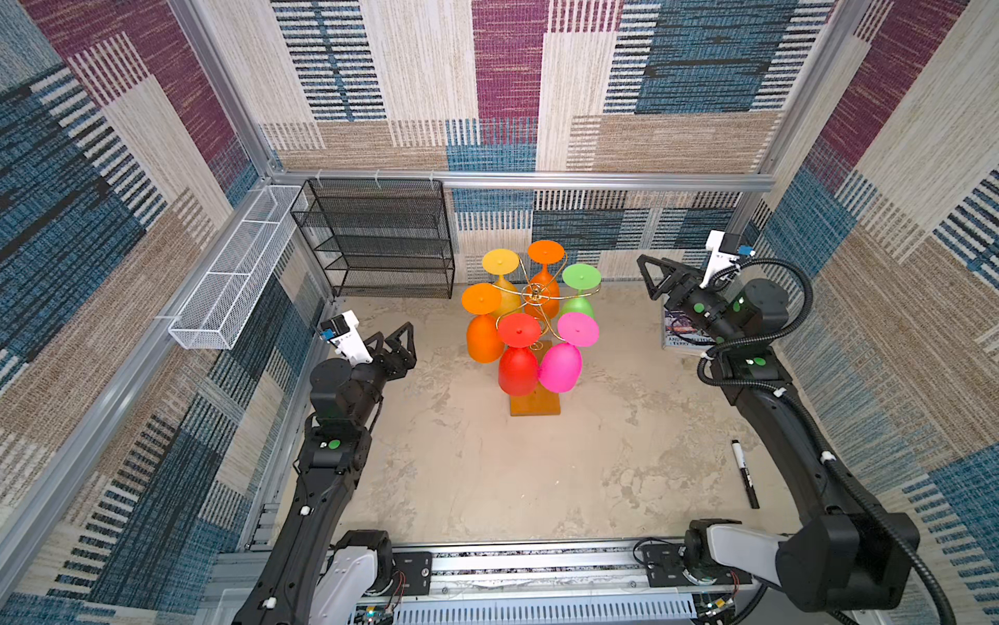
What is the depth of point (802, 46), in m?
0.784
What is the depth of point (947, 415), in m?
0.594
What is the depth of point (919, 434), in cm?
63.5
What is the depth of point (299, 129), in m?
0.883
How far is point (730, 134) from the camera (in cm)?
91.7
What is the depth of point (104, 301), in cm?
56.2
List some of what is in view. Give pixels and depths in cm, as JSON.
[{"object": "pink plastic wine glass", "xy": [560, 373], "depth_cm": 78.4}, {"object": "red plastic wine glass", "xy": [518, 370], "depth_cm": 75.8}, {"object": "black mesh shelf unit", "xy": [369, 238], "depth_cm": 112.6}, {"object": "gold wire glass rack", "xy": [536, 403], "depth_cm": 96.1}, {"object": "yellow plastic wine glass", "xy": [501, 262], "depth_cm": 80.6}]
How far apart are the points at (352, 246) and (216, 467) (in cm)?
64.1
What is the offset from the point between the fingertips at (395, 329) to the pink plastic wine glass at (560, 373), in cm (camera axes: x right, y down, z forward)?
31.6, 8.7, 4.1
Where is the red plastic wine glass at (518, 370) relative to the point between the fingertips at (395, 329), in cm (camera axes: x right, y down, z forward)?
23.3, 7.9, 1.5
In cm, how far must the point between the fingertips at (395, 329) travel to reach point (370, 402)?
16.3
